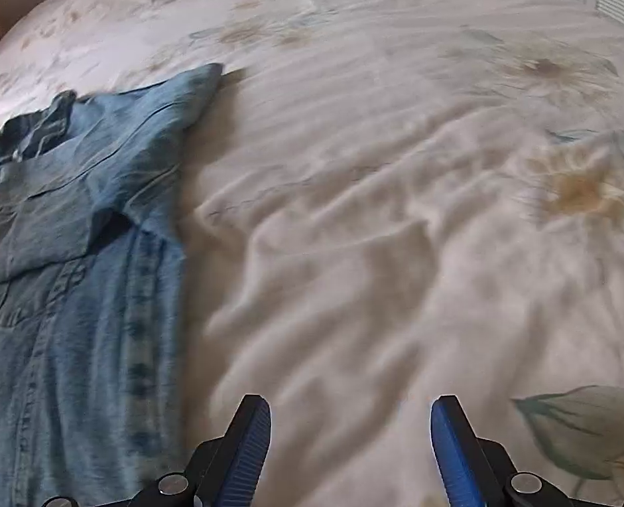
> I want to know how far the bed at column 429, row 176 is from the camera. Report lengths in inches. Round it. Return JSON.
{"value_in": 9}
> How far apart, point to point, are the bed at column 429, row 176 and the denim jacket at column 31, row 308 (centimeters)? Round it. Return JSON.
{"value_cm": 28}
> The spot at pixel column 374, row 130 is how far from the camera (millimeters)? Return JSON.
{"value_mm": 277}
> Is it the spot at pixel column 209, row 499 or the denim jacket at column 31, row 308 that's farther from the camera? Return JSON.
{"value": "denim jacket at column 31, row 308"}
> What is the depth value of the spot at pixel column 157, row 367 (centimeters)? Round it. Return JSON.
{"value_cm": 17}
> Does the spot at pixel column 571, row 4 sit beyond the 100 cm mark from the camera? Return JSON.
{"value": false}
